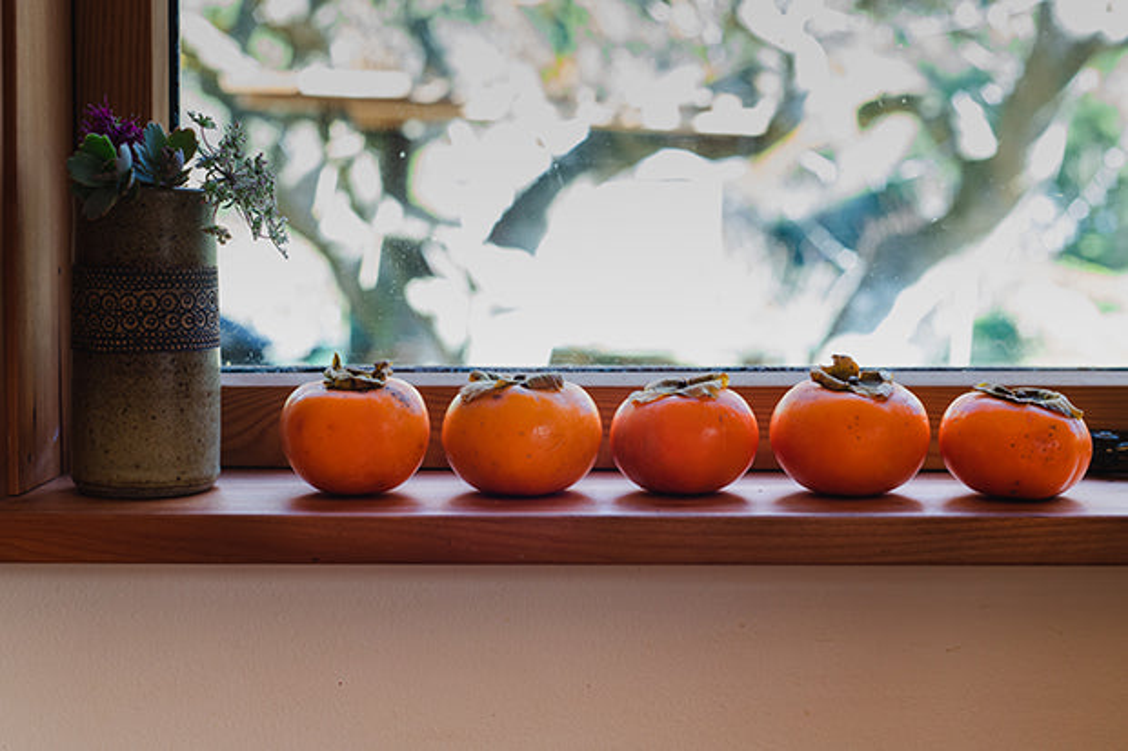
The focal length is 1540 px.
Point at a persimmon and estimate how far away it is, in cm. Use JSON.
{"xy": [521, 433], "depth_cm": 76.0}
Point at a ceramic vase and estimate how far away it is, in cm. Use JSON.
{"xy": [144, 348], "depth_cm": 75.7}
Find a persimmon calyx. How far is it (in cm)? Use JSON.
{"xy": [1034, 399], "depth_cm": 78.7}
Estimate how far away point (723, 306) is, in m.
0.902
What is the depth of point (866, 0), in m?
0.890
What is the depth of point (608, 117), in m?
0.889
